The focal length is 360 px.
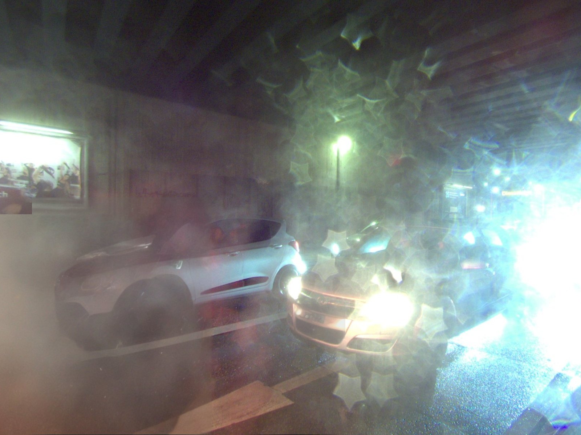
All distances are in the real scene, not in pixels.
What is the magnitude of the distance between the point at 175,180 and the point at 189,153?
0.98 metres

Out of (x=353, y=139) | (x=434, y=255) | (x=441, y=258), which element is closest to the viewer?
(x=441, y=258)

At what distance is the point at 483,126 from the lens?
1563cm

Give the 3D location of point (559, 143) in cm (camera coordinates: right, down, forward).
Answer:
(1448, -385, 1923)

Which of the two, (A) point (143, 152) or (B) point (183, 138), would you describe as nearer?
(A) point (143, 152)

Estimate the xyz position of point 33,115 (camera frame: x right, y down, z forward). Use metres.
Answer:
(-6.39, -2.45, 9.02)

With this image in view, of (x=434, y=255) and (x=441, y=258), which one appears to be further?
(x=434, y=255)

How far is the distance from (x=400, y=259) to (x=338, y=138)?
12.4 meters

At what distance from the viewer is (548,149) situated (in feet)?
68.7

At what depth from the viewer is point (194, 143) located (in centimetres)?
1186

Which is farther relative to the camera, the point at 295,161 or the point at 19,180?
the point at 295,161

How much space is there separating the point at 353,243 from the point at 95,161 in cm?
820

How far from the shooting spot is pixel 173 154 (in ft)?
37.5

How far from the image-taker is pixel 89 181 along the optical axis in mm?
9824

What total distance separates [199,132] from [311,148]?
5.24 meters

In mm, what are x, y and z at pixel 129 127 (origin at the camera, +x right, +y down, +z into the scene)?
(-4686, -2521, 10499)

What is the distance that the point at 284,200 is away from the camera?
14.5 m

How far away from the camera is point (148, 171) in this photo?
35.9ft

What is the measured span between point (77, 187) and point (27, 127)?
5.72ft

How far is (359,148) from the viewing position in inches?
694

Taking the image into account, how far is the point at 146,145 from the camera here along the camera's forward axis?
10860 millimetres

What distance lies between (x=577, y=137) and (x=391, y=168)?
9.13 metres

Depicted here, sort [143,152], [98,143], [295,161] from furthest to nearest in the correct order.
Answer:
[295,161] > [143,152] > [98,143]
